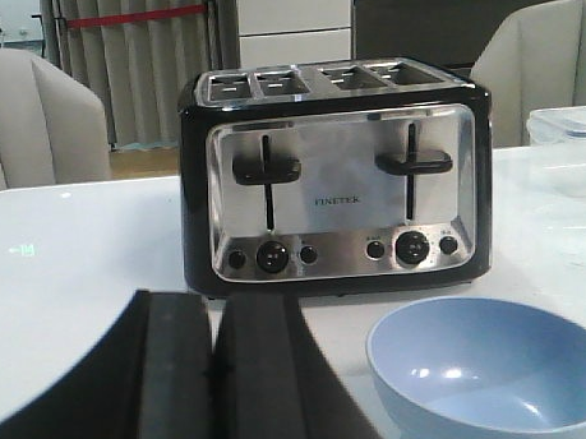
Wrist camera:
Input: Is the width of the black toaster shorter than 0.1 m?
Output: no
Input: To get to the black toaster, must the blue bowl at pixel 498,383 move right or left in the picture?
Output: left
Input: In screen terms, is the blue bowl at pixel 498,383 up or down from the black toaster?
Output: down
